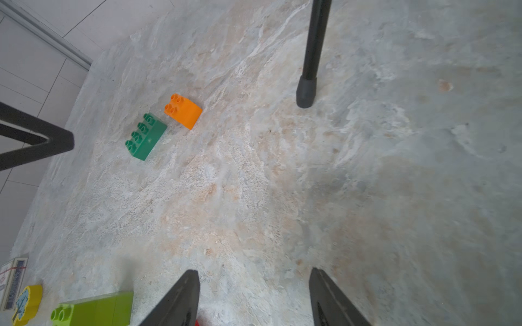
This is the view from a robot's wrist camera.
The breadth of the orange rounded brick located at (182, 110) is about 3 cm.
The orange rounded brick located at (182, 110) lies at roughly 25 cm from the camera.
